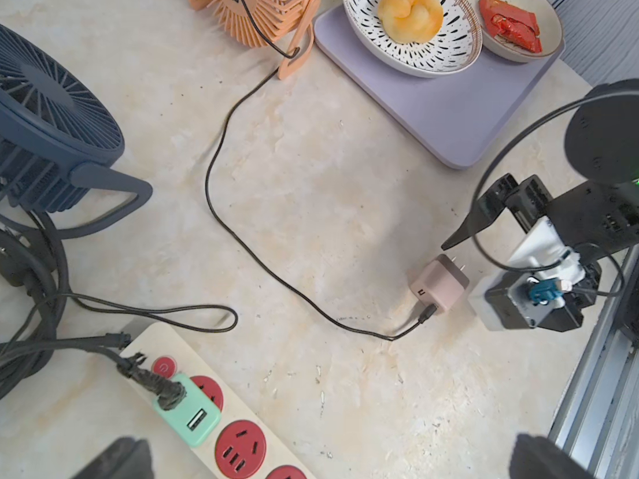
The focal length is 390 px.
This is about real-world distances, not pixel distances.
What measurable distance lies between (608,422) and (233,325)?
0.391 meters

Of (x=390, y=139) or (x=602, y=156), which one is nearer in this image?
(x=602, y=156)

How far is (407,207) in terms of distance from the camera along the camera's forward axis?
0.435 meters

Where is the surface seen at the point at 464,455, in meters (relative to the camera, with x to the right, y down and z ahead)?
(0.130, 0.181, 0.356)

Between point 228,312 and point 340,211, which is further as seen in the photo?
point 340,211

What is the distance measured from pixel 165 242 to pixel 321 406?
192mm

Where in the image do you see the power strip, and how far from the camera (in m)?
(263, 472), 0.286 m

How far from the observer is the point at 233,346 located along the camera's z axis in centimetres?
33.6

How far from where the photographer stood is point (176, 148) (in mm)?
385

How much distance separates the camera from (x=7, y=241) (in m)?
0.273

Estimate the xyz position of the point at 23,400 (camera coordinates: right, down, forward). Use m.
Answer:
(-0.215, 0.109, 0.284)

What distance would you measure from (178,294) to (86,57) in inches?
10.12

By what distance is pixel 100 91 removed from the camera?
0.385 m

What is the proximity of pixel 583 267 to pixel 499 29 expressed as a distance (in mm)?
398

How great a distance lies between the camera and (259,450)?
28.9cm

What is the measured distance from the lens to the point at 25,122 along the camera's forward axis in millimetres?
228

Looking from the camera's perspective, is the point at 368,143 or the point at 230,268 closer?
the point at 230,268

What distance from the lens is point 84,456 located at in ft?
0.927
